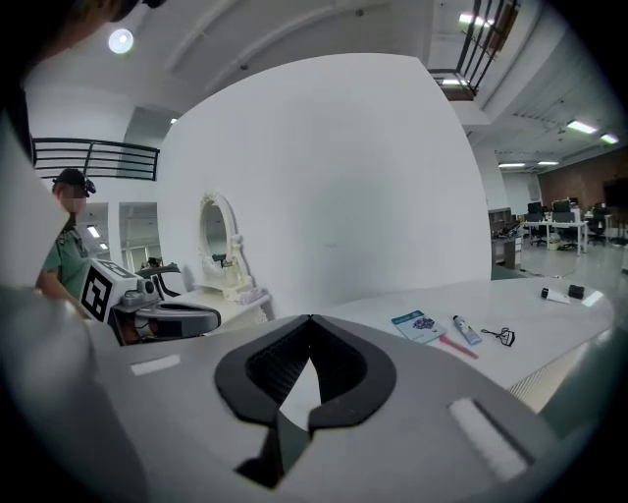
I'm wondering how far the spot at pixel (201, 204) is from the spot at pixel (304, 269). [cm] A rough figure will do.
109 cm
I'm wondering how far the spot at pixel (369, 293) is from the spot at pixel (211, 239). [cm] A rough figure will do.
134 cm
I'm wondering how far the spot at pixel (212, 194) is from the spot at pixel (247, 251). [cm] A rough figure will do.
57 cm
